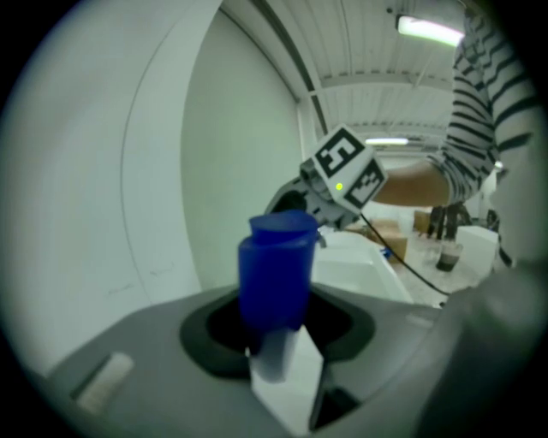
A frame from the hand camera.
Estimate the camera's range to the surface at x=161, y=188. 16.3cm
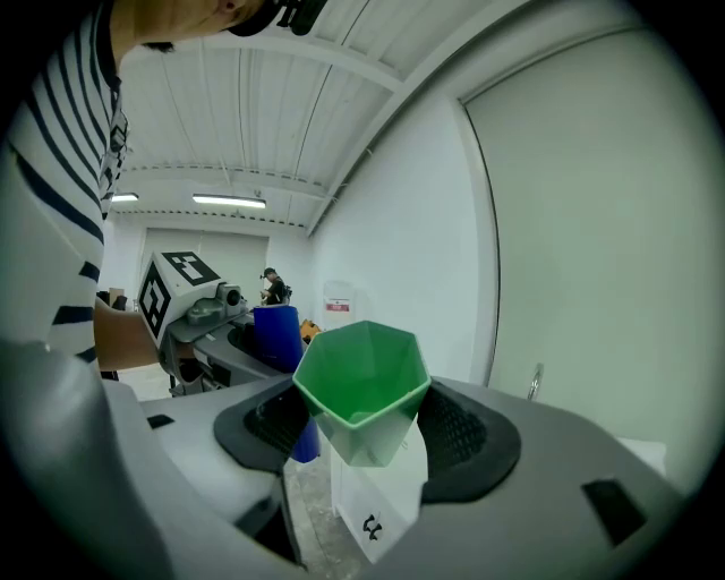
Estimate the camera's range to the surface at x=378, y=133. 140.7cm
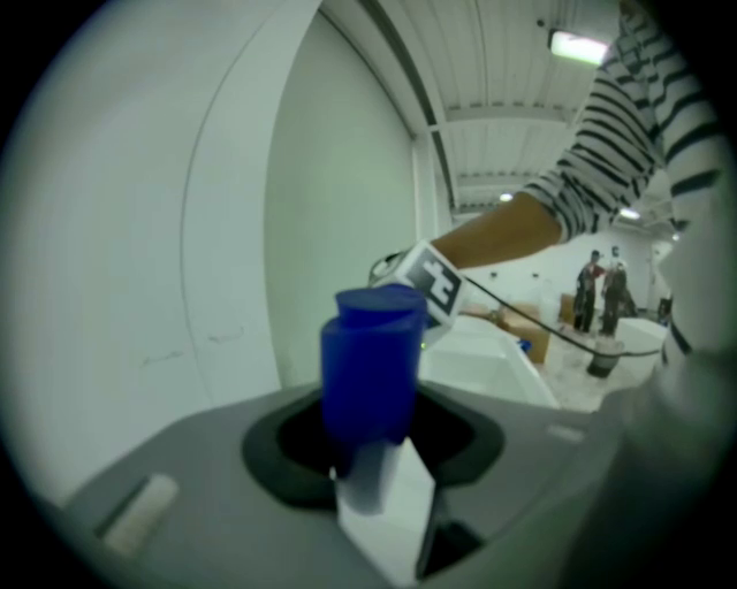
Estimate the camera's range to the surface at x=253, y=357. 19.2cm
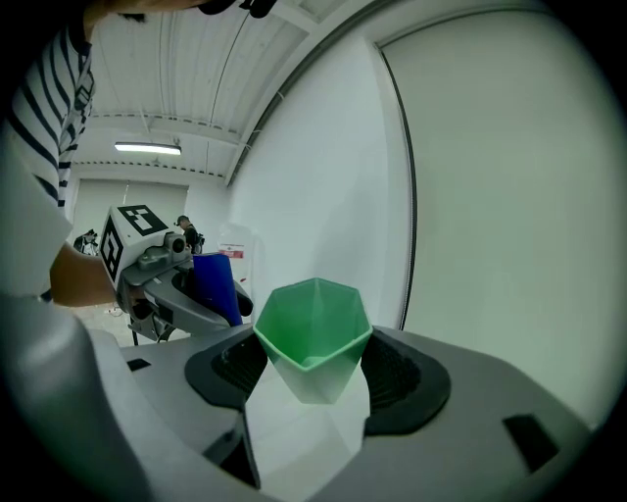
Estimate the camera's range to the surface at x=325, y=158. 54.9cm
